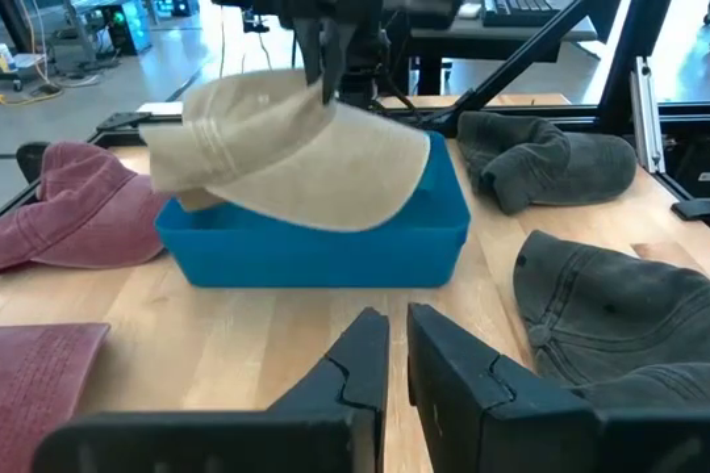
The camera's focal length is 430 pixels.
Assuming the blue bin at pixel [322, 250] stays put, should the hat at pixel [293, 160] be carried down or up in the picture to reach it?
down
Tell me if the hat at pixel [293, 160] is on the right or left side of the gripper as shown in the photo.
left
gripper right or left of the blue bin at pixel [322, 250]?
right
